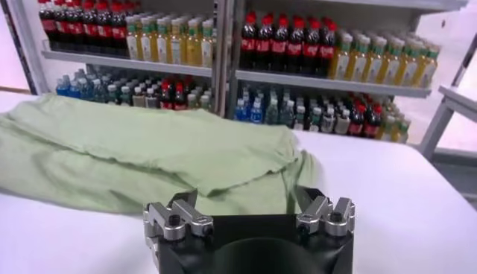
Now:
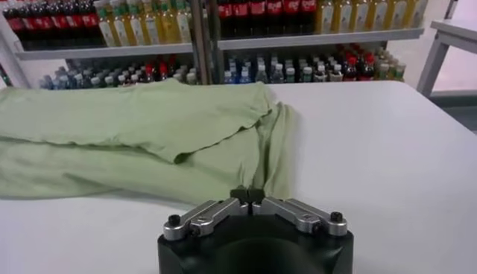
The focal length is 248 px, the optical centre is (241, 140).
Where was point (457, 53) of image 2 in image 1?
[461, 119]
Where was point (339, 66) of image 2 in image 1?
[347, 112]
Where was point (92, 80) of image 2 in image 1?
[108, 86]
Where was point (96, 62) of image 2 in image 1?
[115, 70]
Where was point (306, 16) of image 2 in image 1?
[323, 61]
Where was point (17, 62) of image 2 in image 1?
[39, 58]
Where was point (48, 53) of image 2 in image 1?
[72, 56]
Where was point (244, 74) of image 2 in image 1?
[256, 104]
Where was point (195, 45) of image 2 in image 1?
[214, 71]
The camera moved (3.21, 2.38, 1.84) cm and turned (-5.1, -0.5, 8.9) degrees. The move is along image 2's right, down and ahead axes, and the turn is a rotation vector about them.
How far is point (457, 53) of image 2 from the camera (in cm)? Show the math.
Same point in image 1: (461, 119)
Lens distortion: small
Corrected for the turn = (461, 119) rotated by (5.1, 0.5, -8.9) degrees = (461, 61)
Parallax in y = 61 - 53 = 8 px, too small to triangulate
Depth ≈ 159.5 cm
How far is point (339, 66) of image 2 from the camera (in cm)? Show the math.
Same point in image 1: (347, 112)
Lens distortion: small
Corrected for the turn = (347, 112) rotated by (5.1, 0.5, -8.9) degrees = (344, 73)
Parallax in y = 73 - 66 = 7 px, too small to triangulate
Depth ≈ 114.1 cm
